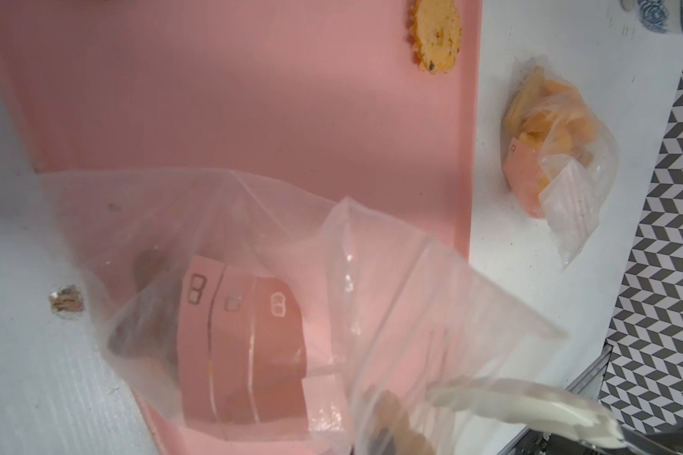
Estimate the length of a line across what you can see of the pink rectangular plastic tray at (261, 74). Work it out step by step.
True size ≈ 24.3 cm
Edges: (11, 114), (475, 114)
Size in the image = 475 − 11 = 464 px
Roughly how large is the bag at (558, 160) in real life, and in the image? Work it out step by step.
True size ≈ 11.1 cm
Edges: (513, 97), (598, 215)
Size in the image = √((598 − 513)² + (215 − 97)²) = 145 px
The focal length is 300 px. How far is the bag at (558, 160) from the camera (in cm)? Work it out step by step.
Distance = focal length × true size ÷ size in the image = 300 × 11.1 ÷ 145 = 23.0 cm
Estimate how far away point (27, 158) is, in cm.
10.3
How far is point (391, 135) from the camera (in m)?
0.192
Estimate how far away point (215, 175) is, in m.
0.137
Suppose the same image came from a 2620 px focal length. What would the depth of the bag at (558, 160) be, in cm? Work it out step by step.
Distance = focal length × true size ÷ size in the image = 2620 × 11.1 ÷ 145 = 200.6 cm
